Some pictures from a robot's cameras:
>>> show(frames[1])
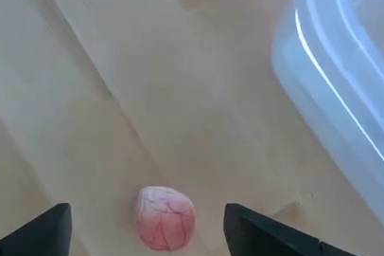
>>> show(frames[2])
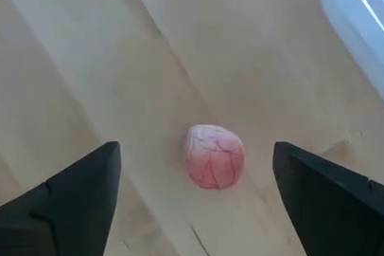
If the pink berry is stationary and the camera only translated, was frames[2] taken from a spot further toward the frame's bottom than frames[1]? Yes
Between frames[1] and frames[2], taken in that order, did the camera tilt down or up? Down
